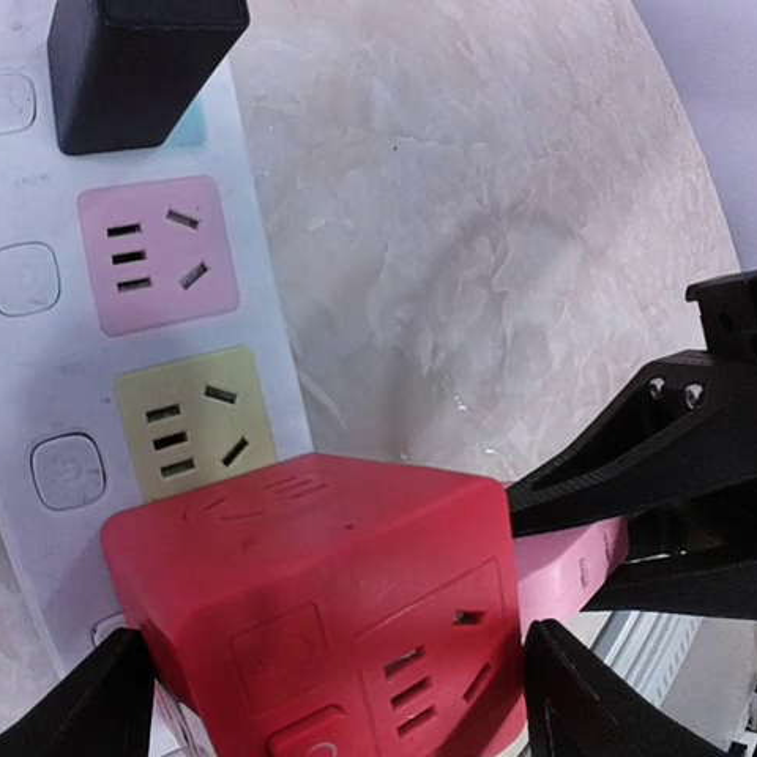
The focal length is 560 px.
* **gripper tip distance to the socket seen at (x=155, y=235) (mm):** 96
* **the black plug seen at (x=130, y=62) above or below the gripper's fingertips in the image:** above
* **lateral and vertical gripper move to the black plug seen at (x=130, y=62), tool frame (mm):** left 35, up 100
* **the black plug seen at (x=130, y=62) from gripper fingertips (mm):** 111
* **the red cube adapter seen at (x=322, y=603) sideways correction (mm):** left 2
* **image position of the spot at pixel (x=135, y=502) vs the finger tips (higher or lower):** higher
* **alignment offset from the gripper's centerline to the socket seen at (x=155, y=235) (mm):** left 40, up 64
